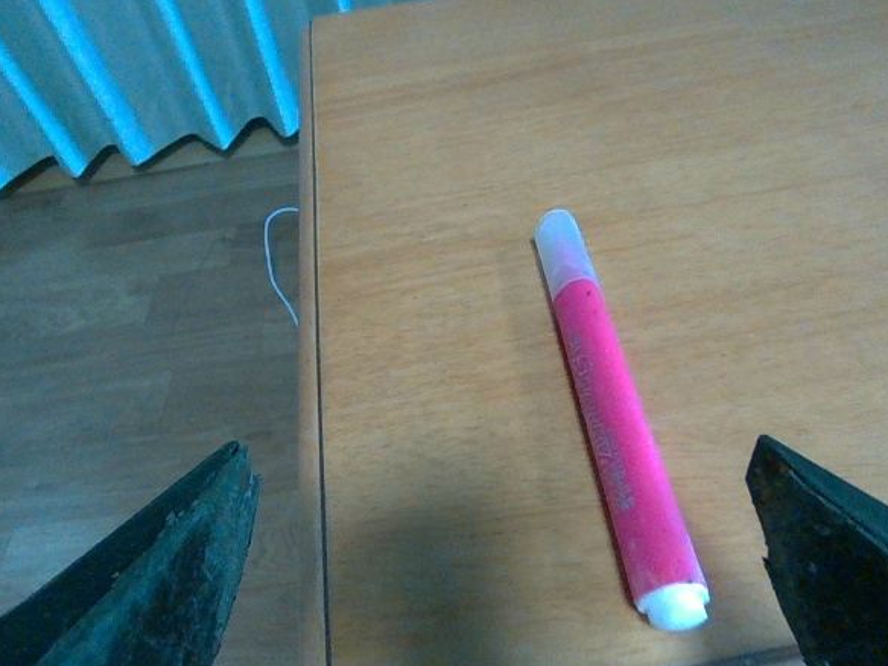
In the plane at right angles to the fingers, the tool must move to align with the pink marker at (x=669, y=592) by 4 cm to the right and 4 cm down.
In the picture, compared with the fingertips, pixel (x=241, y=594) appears lower.
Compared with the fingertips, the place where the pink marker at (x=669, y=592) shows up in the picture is lower.
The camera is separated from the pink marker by 13 cm.
